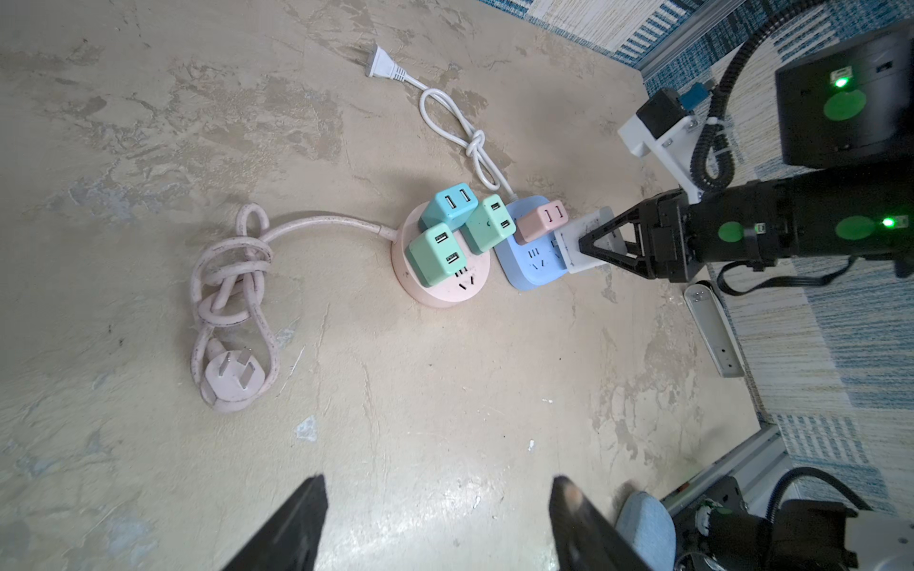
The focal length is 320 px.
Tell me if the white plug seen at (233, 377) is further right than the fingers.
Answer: No.
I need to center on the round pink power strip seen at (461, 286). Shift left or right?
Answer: Right.
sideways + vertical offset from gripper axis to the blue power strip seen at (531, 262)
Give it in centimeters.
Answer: Right by 11 centimeters and down by 6 centimeters.
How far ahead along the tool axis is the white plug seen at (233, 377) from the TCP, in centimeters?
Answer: 10 centimeters.
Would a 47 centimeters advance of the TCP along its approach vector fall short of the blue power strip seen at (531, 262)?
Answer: No.
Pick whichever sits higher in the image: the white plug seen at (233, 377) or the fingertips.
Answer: The white plug seen at (233, 377).
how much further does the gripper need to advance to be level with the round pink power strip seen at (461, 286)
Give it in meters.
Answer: 0.22 meters.
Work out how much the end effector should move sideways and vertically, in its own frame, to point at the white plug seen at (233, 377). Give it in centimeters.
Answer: Left by 14 centimeters and down by 7 centimeters.
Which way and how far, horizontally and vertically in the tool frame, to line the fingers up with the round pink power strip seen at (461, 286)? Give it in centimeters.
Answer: Right by 3 centimeters and down by 6 centimeters.
